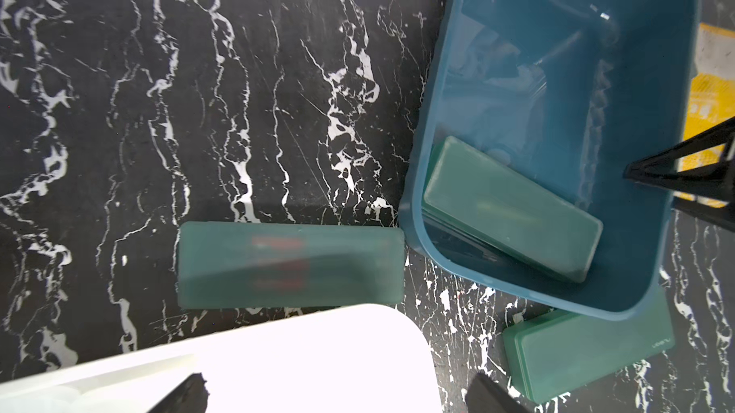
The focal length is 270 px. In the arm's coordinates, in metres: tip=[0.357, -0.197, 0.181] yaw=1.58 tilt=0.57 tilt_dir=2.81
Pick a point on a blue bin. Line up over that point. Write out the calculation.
Blue bin: at (559, 83)
Where the gripper would land: (311, 319)
Error right in the image ≈ 0.292 m
Error up in the image ≈ 0.226 m
Image right, in the arm's axes = (cos(yaw), sin(yaw)) = (cos(1.58), sin(1.58)) = (-0.009, 1.000)
Image up, in the arm's axes = (-sin(yaw), cos(yaw)) = (-1.000, -0.009)
Move = error right · image right + error up · image up = 0.292 · (-0.009, 1.000) + 0.226 · (-1.000, -0.009) = (-0.229, 0.290) m
Target = tip + move = (0.357, -0.197) + (-0.229, 0.290) = (0.128, 0.093) m
Distance to move = √((-0.229)² + 0.290²) = 0.370 m
Lined up to begin with (within 0.02 m)? 0.370 ≥ 0.02, so no
